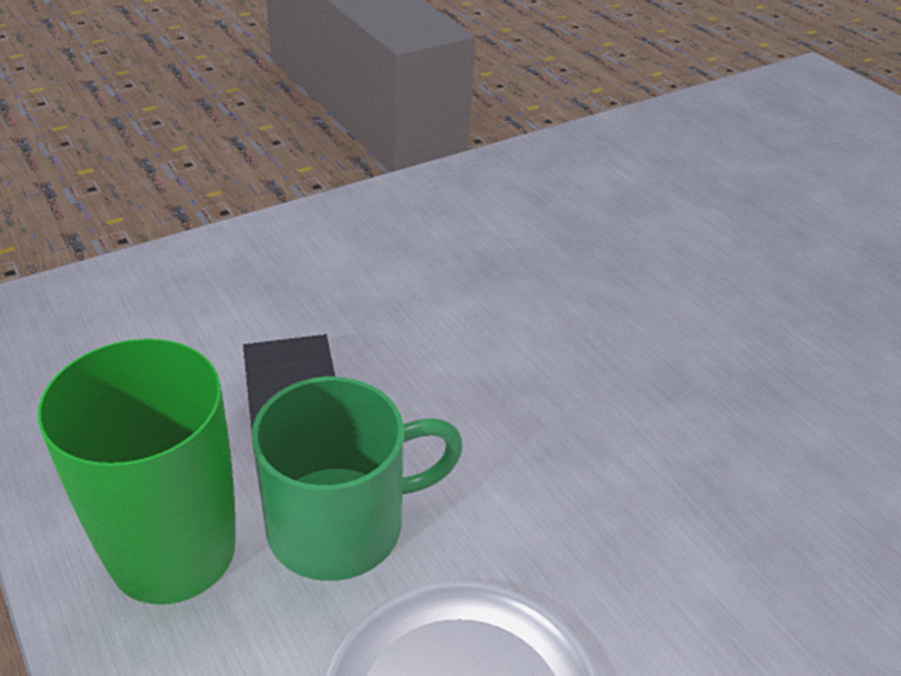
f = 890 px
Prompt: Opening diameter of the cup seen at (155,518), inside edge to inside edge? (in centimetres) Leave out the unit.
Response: 8

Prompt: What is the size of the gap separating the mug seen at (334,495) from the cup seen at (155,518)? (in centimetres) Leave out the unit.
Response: 1

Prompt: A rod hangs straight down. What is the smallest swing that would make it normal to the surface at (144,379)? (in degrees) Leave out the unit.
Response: 89

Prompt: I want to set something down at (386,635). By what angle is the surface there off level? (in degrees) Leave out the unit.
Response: 16

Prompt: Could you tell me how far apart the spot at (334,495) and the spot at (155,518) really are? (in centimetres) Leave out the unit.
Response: 8

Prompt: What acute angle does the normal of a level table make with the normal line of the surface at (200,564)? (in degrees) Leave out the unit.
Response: 85

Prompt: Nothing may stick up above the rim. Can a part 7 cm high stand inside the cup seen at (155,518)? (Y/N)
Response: Y

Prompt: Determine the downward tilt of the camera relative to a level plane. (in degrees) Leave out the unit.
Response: 42

